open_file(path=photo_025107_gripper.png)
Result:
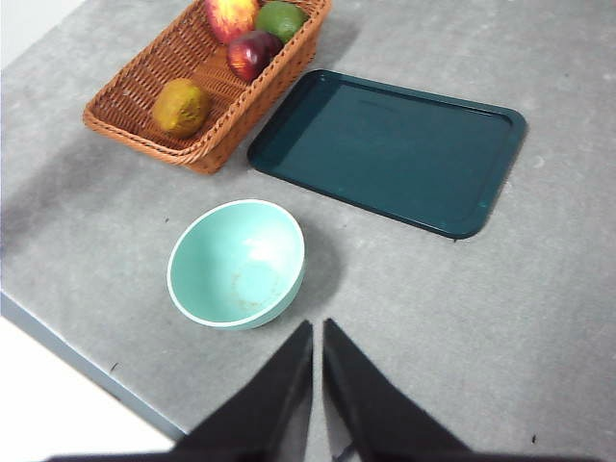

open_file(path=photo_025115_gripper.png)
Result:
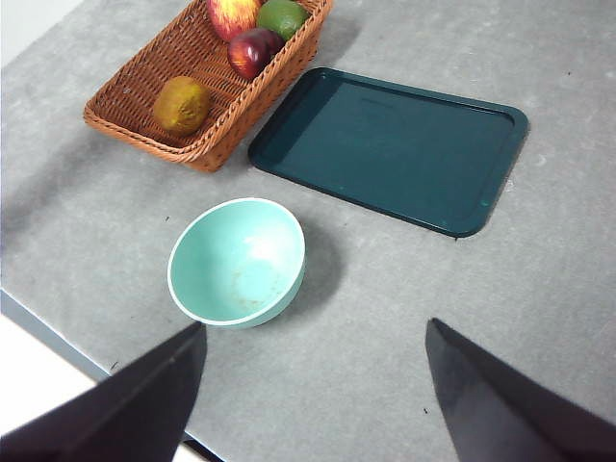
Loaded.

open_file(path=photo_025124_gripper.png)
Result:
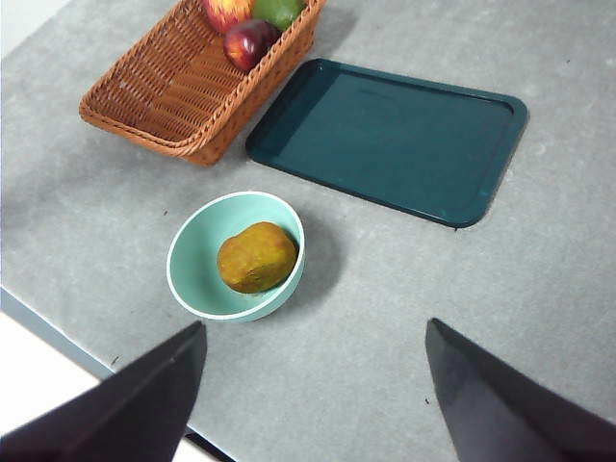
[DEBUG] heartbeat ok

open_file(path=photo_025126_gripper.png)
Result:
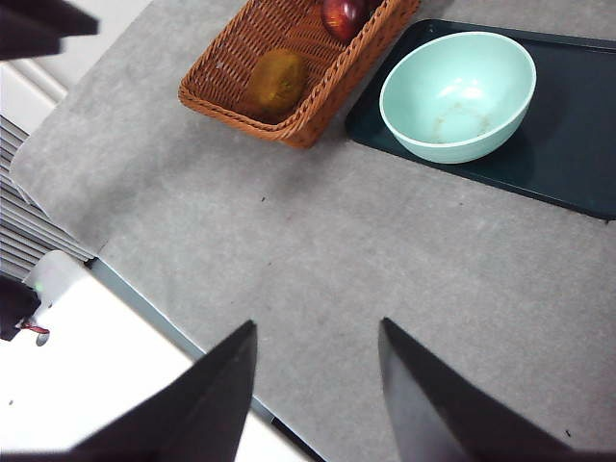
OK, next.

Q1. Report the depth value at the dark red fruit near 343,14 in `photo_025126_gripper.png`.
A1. 0.443 metres, roughly.

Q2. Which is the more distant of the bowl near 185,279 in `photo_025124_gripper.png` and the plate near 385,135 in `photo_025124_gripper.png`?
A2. The plate is more distant.

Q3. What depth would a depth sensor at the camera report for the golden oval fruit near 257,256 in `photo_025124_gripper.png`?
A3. Around 0.365 metres.

